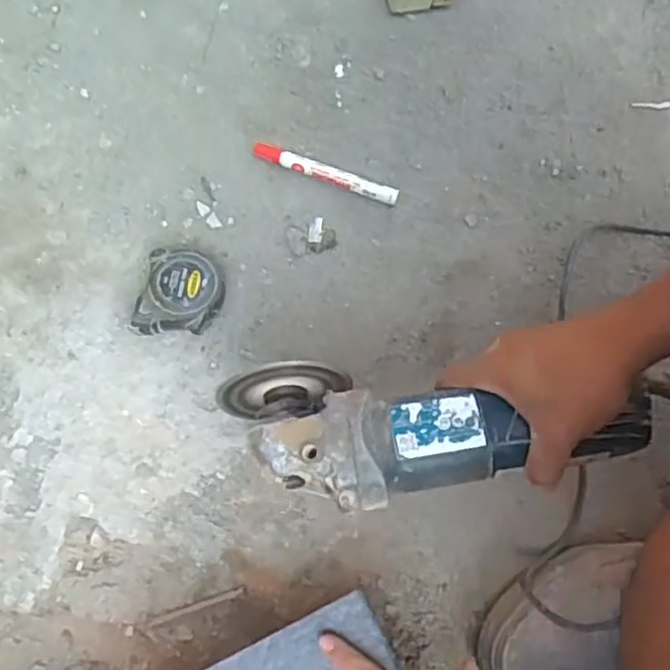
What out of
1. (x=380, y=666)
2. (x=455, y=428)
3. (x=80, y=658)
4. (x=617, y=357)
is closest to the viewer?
(x=617, y=357)

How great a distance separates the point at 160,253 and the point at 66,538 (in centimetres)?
26.0

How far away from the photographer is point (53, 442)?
2.024 feet

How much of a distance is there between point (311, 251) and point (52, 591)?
0.378 m

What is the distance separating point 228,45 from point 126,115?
0.419 feet

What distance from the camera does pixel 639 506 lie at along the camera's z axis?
62.1 centimetres

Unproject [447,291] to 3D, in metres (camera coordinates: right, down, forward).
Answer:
(0.108, -0.041, 0.677)

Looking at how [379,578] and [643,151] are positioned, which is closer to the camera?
[379,578]

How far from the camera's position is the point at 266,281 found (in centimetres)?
67.3

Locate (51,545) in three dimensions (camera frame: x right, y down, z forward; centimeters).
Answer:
(-24.2, 17.9, 60.1)

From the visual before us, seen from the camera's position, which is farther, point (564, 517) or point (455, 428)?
point (564, 517)

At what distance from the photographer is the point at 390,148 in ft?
2.317

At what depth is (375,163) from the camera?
0.701 m

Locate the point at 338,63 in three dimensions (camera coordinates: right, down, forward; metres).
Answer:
(0.004, -0.279, 0.725)

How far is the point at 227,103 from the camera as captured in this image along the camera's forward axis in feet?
2.342

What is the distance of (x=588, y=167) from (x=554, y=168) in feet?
0.113

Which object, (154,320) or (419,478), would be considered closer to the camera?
(419,478)

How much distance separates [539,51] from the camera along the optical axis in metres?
0.723

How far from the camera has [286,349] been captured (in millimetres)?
649

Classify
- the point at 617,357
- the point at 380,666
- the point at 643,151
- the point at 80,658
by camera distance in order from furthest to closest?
the point at 643,151 → the point at 80,658 → the point at 380,666 → the point at 617,357

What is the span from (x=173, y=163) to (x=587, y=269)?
0.419 metres

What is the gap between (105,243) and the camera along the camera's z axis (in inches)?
26.48

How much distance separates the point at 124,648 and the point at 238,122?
0.501m
